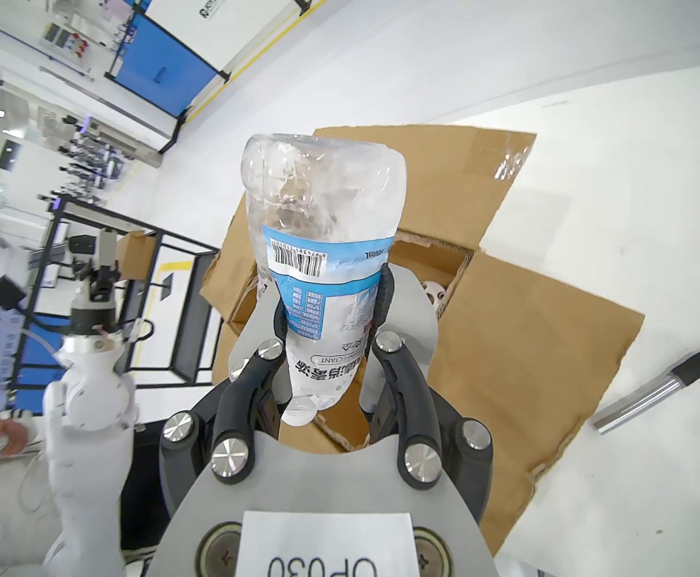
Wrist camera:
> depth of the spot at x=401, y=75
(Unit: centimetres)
It's 134.9 centimetres away.
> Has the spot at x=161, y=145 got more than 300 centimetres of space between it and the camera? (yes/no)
yes
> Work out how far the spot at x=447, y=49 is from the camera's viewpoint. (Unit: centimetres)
Close to 119.9 centimetres.
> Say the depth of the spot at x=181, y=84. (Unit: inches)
126.8 inches, roughly.
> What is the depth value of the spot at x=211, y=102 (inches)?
125.7 inches.
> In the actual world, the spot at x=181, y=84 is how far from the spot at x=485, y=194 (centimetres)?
Estimated: 444.0 centimetres.
